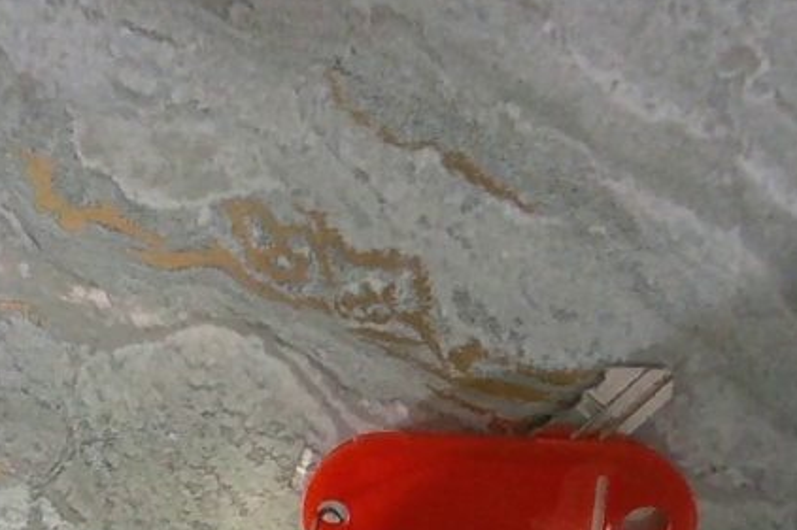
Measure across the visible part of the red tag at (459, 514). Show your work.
True size ≈ 4.9 cm
Edges: (303, 513), (695, 518)
Apparent size = sqrt((695 - 303)^2 + (518 - 513)^2) = 392 px
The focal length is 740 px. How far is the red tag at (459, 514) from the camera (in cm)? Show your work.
Distance from the camera = focal length * true size / apparent size = 740 * 4.9 / 392 = 9.3 cm
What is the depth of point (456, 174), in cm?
8.6
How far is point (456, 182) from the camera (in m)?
0.087
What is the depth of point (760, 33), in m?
0.079
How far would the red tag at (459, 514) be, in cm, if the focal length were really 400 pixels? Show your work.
Distance from the camera = focal length * true size / apparent size = 400 * 4.9 / 392 = 5.0 cm
